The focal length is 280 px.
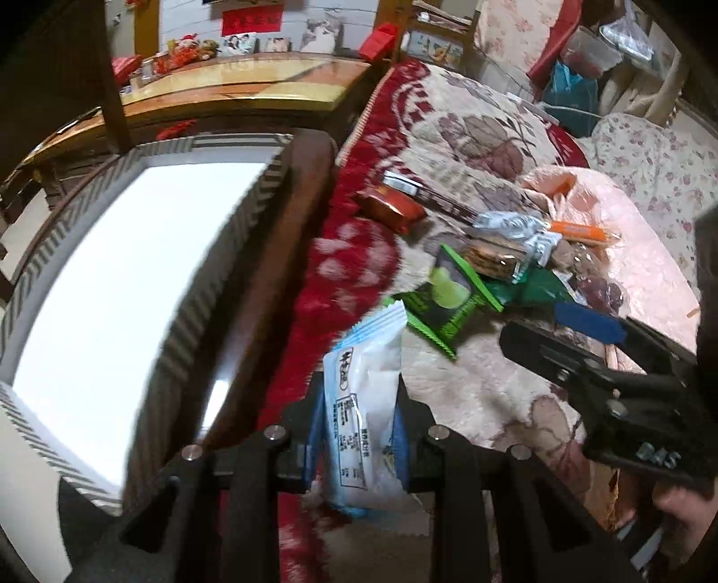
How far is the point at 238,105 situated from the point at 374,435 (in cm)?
59.6

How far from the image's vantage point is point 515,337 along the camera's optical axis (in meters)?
0.109

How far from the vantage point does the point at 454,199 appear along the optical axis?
0.287 metres

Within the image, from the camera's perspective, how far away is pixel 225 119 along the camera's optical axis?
432mm

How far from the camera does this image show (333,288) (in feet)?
0.667

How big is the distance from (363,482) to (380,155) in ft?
1.220

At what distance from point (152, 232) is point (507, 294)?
12.01 inches

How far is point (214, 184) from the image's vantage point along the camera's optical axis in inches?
9.20

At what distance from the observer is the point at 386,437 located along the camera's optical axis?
8.5 centimetres

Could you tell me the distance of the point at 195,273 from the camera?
0.128 metres

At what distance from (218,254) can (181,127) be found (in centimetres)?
36.3

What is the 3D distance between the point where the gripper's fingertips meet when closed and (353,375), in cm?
4.1

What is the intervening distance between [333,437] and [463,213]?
25.8 centimetres

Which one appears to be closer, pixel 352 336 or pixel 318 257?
pixel 352 336

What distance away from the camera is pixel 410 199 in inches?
9.31

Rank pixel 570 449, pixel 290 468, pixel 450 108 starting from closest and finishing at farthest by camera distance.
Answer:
pixel 290 468 → pixel 570 449 → pixel 450 108

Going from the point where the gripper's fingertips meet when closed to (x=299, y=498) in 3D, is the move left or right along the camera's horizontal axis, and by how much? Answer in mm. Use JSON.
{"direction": "left", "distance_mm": 30}

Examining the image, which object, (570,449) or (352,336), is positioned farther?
(570,449)

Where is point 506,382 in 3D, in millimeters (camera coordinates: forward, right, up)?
(174, 111, -54)

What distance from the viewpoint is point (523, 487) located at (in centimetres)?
5.1

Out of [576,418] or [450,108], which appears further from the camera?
[450,108]

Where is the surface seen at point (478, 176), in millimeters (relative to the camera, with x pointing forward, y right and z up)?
(338, 179, 194)

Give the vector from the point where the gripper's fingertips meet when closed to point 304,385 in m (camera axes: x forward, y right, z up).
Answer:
(0.036, -0.031, -0.013)

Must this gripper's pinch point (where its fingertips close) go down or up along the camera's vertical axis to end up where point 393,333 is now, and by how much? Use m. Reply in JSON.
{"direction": "up", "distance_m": 0.026}

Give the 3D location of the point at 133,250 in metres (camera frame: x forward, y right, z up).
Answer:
(0.179, -0.193, 0.052)

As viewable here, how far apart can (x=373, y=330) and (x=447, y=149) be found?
43.0 cm

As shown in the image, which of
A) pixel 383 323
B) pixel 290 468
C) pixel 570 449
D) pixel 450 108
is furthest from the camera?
pixel 450 108
